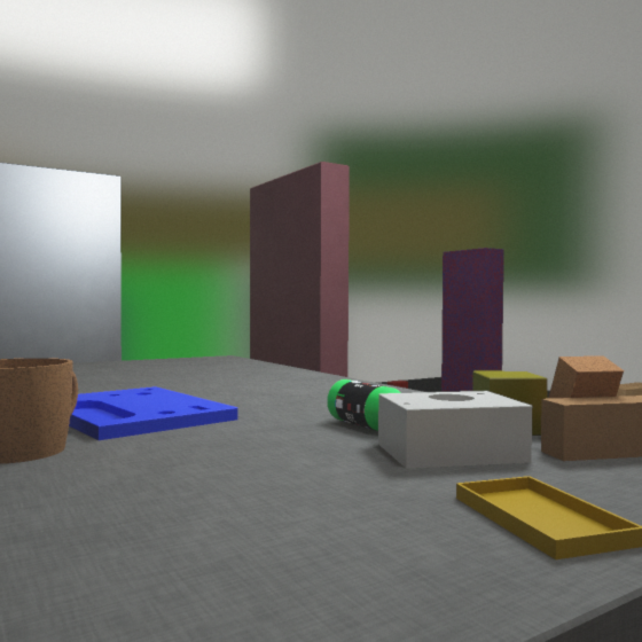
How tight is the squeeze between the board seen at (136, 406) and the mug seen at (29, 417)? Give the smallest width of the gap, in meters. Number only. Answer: 0.014
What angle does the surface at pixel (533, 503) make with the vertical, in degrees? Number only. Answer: 90
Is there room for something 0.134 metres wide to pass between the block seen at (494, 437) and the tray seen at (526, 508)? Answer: no
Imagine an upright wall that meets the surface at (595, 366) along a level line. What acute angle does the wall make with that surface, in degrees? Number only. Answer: 67
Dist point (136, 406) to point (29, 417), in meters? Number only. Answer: 0.178
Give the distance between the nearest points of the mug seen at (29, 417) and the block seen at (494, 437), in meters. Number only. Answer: 0.264
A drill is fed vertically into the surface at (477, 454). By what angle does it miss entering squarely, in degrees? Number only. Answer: 90
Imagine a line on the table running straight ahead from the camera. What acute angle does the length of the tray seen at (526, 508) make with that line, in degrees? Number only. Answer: 17
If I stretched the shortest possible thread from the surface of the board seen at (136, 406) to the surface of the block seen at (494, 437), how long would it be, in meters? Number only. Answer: 0.175
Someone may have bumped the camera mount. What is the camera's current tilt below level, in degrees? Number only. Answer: 2
